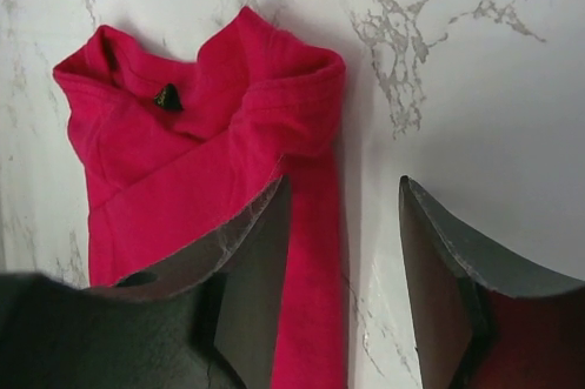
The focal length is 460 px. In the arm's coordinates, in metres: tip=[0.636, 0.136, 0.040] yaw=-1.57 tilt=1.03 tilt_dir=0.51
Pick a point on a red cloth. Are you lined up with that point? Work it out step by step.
Red cloth: at (170, 175)
Going straight down, the gripper lands at: (378, 184)
Error right in the picture ~ -0.119 m
Error up in the picture ~ -0.004 m
Picture right, in the arm's axes = (cos(yaw), sin(yaw)) = (cos(-1.57), sin(-1.57)) = (0.001, -1.000)
Picture up, in the arm's axes = (-sin(yaw), cos(yaw)) = (1.000, 0.001)
Move = error right * picture right + error up * picture up = -0.119 * (0.001, -1.000) + (-0.004) * (1.000, 0.001) = (-0.004, 0.119) m
Target = tip + move = (0.636, 0.136) + (-0.004, 0.119) = (0.632, 0.255) m
Length of the move = sqrt((-0.004)**2 + 0.119**2) = 0.119 m
Lined up (within 0.02 m)? 0.119 >= 0.02, so no
